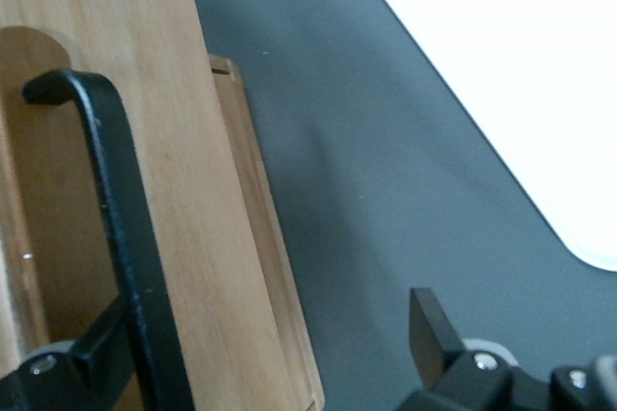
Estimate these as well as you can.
Q1. need to line the fingers up with the black handle at (x=119, y=202), which way, left or right?
A1. Left.

Q2. Quick one: depth of the black handle at (x=119, y=202), in cm?
A2. 12.2 centimeters.

